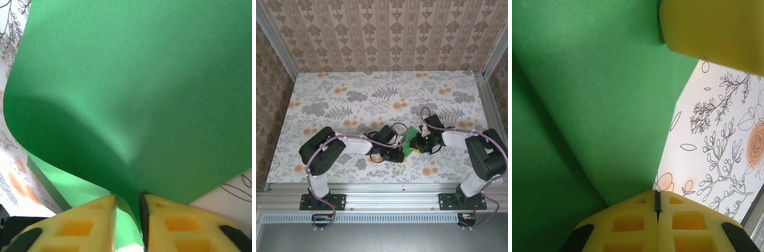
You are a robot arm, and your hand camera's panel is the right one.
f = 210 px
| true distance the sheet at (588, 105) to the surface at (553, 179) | 2.6 cm. |
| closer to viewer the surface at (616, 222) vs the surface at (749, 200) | The surface at (616, 222). |
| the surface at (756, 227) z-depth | 19.5 cm. |
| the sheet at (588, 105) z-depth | 6.6 cm. |
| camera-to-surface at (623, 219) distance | 7.1 cm. |
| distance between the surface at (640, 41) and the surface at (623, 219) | 6.2 cm. |
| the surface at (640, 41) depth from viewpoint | 7.0 cm. |
